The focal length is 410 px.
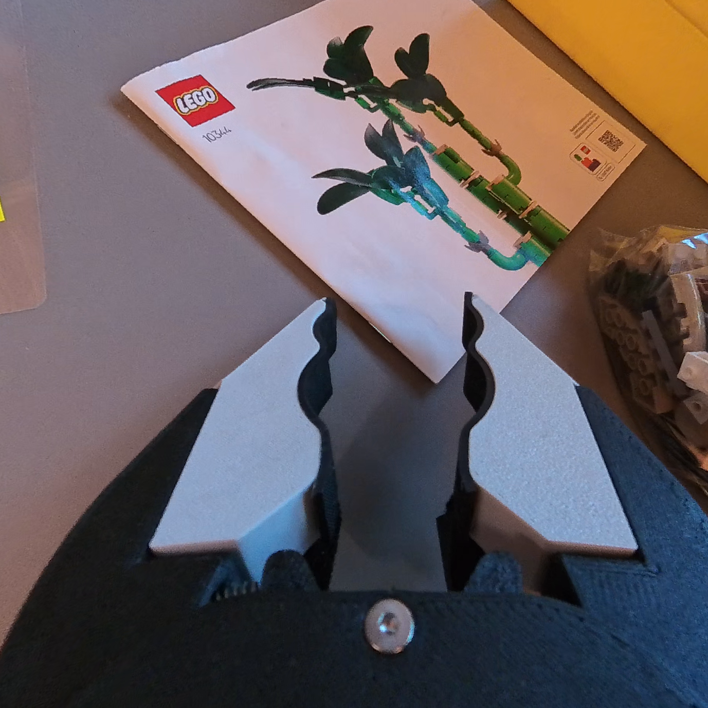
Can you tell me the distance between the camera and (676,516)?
0.201 feet

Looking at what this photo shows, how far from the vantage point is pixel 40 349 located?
14.7 centimetres

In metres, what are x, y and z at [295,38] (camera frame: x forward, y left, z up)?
(0.203, 0.027, 0.156)

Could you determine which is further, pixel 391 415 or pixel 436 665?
pixel 391 415

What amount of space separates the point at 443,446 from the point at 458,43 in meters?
0.220

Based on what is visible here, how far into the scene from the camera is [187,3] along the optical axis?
0.664 feet

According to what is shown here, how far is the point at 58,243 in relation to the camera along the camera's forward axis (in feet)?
0.521

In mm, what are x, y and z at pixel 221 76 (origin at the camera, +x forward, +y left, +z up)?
(190, 57, 125)

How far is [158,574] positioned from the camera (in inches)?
2.54

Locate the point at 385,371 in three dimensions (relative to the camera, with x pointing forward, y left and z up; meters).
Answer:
(0.157, -0.014, -0.006)

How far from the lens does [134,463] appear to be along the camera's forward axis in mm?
82

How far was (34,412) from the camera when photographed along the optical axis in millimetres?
141

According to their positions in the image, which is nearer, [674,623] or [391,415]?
[674,623]

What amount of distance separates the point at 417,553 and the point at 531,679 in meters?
0.099

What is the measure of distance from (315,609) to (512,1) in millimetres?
322

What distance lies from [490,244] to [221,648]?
0.171 metres

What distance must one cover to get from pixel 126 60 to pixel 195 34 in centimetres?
3.4

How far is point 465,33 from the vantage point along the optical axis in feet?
0.728

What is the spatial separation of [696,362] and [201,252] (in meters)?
0.179

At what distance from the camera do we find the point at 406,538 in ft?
0.461
